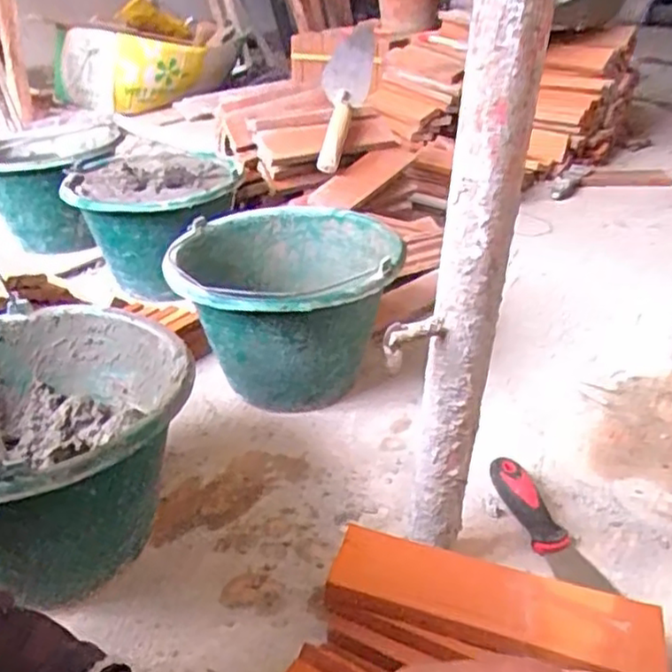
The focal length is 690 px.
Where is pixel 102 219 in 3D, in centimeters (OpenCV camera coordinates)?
(-33.5, -16.8, 98.1)

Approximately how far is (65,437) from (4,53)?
5.109ft

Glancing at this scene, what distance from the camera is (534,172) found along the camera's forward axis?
57.96 inches

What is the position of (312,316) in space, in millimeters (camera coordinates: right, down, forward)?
(-23, -19, 672)

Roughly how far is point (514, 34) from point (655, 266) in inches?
35.26

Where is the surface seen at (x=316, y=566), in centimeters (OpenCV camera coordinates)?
(-1.7, 20.4, 60.8)

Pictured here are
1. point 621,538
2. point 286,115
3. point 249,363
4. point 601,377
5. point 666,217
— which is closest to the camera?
point 621,538

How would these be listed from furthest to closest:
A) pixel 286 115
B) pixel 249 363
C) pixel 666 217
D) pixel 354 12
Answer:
pixel 354 12
pixel 666 217
pixel 286 115
pixel 249 363

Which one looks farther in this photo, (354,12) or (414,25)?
(354,12)

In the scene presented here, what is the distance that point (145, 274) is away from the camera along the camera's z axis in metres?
1.02

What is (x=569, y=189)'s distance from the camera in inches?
55.73

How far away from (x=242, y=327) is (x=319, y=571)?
25.4cm

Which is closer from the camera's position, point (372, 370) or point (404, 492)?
point (404, 492)

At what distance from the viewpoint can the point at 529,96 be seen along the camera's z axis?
37.1 cm

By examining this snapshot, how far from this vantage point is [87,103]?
2.19m

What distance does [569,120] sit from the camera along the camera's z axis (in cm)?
157.9

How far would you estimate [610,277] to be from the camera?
3.617ft

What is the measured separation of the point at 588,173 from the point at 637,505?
1.00m

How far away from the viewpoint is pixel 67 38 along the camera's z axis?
218.4 cm

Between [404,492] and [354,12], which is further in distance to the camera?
[354,12]

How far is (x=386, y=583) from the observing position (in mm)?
491

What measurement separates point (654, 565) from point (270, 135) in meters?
0.81

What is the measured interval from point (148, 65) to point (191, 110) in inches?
6.95
